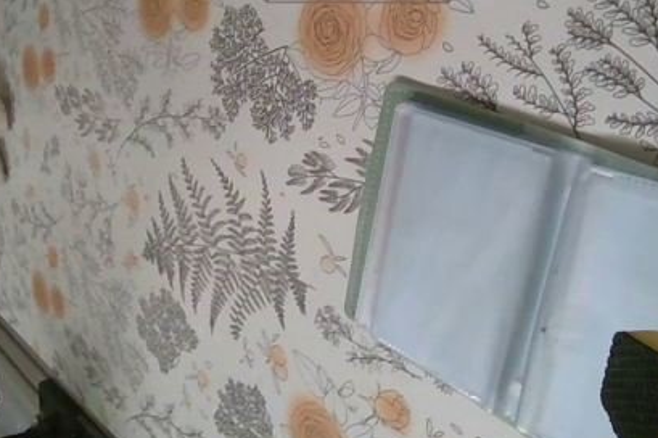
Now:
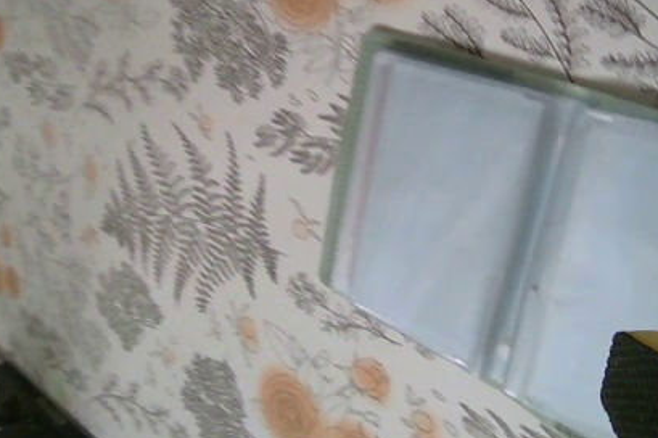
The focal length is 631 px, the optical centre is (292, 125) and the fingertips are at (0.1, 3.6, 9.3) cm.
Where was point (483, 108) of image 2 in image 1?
[495, 159]
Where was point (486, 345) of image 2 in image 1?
[499, 383]
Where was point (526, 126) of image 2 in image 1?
[535, 178]
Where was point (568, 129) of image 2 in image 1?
[573, 183]
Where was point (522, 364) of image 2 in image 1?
[532, 402]
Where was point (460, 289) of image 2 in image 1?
[475, 327]
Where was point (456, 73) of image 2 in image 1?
[469, 125]
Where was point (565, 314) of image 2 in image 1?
[573, 356]
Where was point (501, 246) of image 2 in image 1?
[513, 289]
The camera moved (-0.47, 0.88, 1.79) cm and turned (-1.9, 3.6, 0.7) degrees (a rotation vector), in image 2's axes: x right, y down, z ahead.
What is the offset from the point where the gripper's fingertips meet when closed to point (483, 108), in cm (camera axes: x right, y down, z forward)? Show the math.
Same point in image 1: (495, 159)
Lens distortion: small
Corrected for the turn = (495, 159) rotated by (1.9, -3.6, -0.7) degrees = (452, 135)
Parallax in x = 452 - 483 = -31 px
Pixels from centre = 452 - 292 = 160 px
Depth = (focal length × move right - pixels from centre × move ahead) / parallax = (631 × (-0.47) - 160 × 1.79) / (-31) = (-296.57 - 286.4) / (-31) = -582.97 / (-31) = 18.8 cm
Right of the camera = (x - centre x) × depth / focal length = (483 - 292) × 18.8 / 631 = 5.7 cm
Down from the camera = (y - centre y) × depth / focal length = (108 - 125) × 18.8 / 631 = -0.5 cm
Offset = (right, down, depth) - fingertips = (5.7, -0.5, 18.8) - (0.1, 3.6, 9.3) = (5.6, -4.1, 9.5) cm
Between the fingers? no
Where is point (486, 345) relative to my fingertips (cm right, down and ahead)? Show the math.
Same point in image 1: (499, 383)
Lens distortion: small
Corrected for the turn = (499, 383) rotated by (1.9, -3.6, -0.7) degrees = (457, 352)
Parallax in x = 457 - 486 = -29 px
Pixels from centre = 457 - 292 = 165 px
Depth = (focal length × move right - pixels from centre × move ahead) / parallax = (631 × (-0.47) - 165 × 1.79) / (-29) = (-296.57 - 295.35) / (-29) = -591.92 / (-29) = 20.4 cm
Right of the camera = (x - centre x) × depth / focal length = (486 - 292) × 20.4 / 631 = 6.3 cm
Down from the camera = (y - centre y) × depth / focal length = (345 - 125) × 20.4 / 631 = 7.1 cm
Offset = (right, down, depth) - fingertips = (6.3, 7.1, 20.4) - (0.1, 3.6, 9.3) = (6.2, 3.5, 11.1) cm
Between the fingers? no
